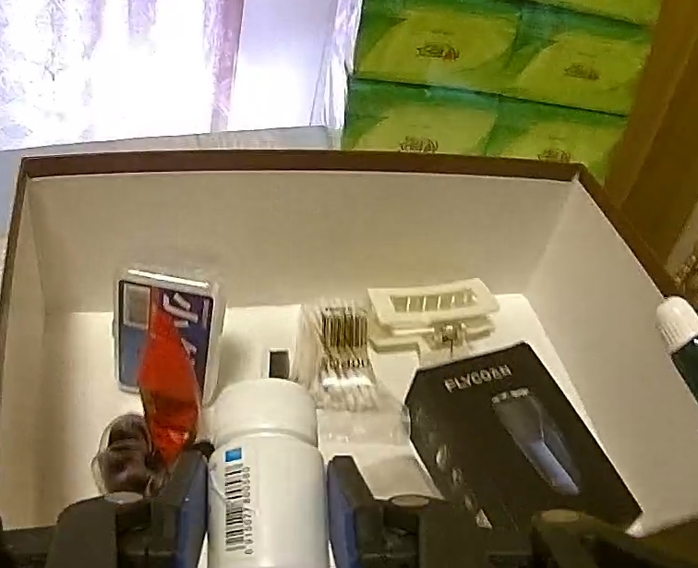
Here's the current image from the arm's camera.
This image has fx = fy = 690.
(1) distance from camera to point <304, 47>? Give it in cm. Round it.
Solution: I'd estimate 132 cm.
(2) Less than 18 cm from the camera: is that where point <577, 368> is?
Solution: No
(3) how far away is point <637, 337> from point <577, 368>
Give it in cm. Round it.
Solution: Approximately 7 cm.
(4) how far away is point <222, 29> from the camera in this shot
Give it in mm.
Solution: 1324 mm.
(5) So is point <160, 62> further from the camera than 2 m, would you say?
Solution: No
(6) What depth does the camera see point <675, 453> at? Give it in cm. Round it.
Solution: Approximately 35 cm.
